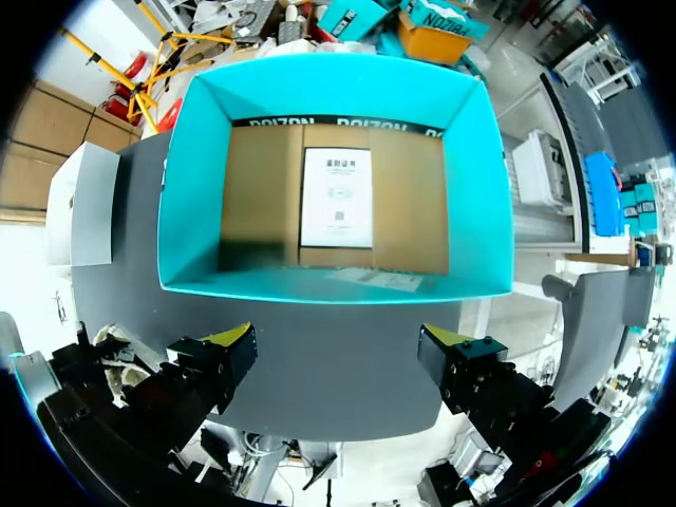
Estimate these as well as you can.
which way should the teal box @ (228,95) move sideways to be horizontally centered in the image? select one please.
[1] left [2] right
2
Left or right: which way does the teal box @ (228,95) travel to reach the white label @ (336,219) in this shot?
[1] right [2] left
1
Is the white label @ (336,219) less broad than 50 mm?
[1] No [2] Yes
1
